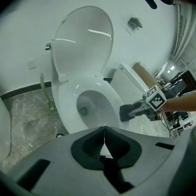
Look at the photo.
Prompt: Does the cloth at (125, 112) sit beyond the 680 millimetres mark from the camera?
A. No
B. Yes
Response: A. No

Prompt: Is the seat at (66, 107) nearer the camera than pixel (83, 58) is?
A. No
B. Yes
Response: B. Yes

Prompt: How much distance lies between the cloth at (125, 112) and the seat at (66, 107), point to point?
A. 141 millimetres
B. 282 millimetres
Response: B. 282 millimetres

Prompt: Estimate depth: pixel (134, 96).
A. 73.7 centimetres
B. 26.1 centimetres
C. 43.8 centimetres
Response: A. 73.7 centimetres

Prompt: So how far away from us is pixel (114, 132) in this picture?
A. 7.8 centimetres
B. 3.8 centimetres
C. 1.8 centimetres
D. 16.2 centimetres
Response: A. 7.8 centimetres

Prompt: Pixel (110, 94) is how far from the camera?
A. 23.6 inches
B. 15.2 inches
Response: B. 15.2 inches

